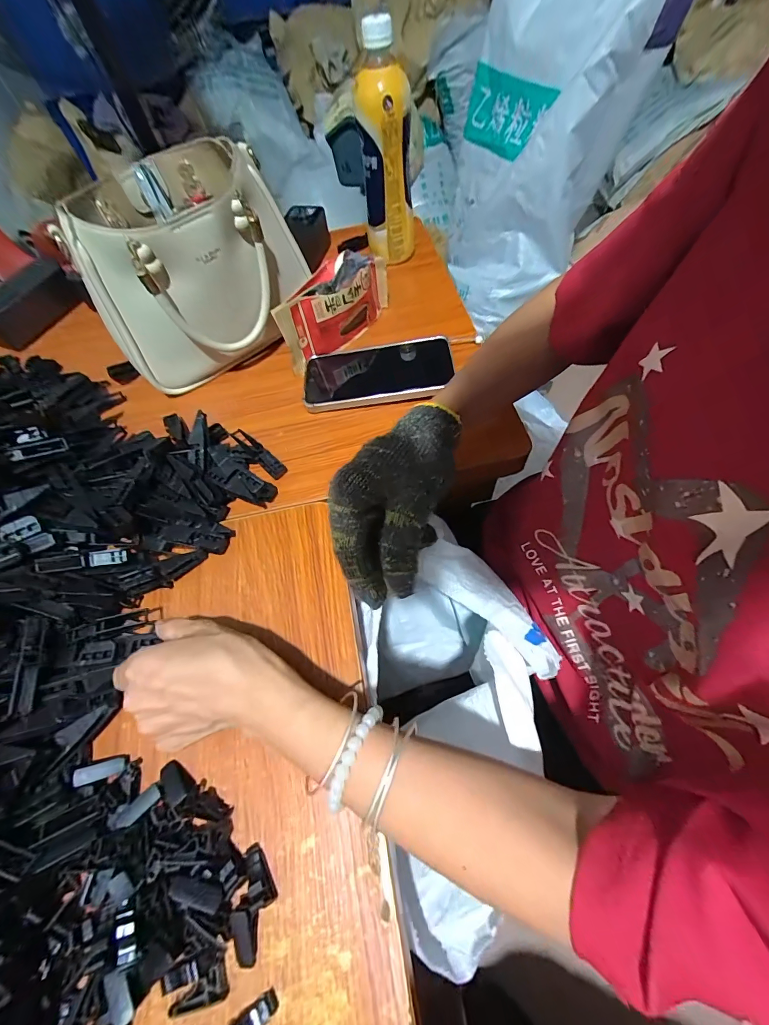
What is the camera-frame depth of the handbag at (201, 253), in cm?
42.6
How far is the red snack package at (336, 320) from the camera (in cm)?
45.2
